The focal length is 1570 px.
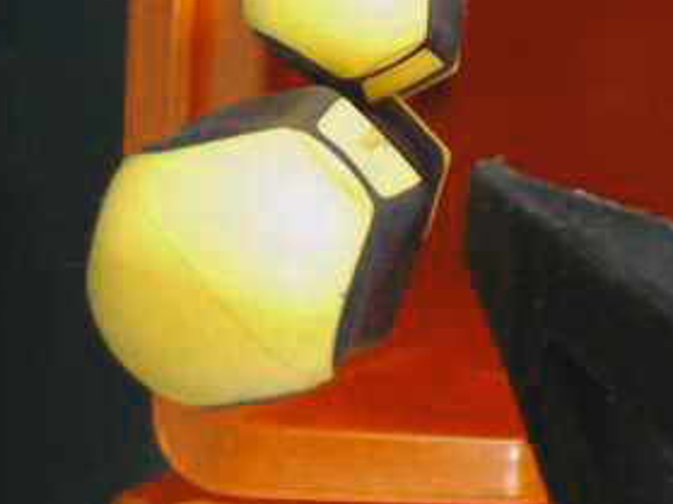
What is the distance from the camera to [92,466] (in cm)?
47.2

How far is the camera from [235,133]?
14.8 centimetres

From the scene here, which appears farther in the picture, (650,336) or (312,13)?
(312,13)

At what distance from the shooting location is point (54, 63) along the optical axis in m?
0.43

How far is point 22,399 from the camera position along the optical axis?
434mm

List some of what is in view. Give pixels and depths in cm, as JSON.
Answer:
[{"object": "screwdriver", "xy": [261, 247], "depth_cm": 14.1}]

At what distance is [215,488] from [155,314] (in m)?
0.08

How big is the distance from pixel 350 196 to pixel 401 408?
88 millimetres

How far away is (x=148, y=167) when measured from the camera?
0.15 metres

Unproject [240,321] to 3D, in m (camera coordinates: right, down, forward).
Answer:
(-0.009, 0.006, 0.142)

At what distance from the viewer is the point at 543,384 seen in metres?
0.14

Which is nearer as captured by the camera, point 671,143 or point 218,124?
point 218,124

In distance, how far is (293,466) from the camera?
0.22 m

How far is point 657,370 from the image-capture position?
111mm

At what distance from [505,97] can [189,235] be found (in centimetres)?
21.3

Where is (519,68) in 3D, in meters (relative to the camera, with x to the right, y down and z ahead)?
(0.040, -0.040, 0.345)

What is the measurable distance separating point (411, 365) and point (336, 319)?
11.5cm

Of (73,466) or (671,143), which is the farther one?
(73,466)
